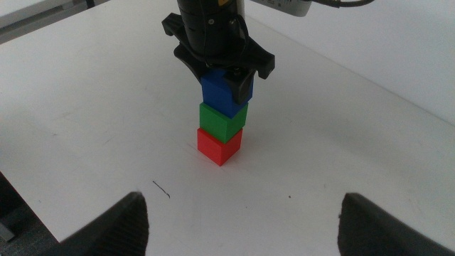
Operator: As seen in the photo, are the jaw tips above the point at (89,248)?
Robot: Yes.
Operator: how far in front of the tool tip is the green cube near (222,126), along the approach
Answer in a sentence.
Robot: In the pointing direction, the distance still to close between the jaws and the green cube near (222,126) is 30.8 centimetres.
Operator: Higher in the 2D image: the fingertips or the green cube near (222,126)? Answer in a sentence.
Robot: In the 2D image, the green cube near (222,126) appears higher than the fingertips.
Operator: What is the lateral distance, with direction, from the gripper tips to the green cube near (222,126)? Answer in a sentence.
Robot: Centering the tool tip on the green cube near (222,126) calls for a sideways translation of 1.3 centimetres left.
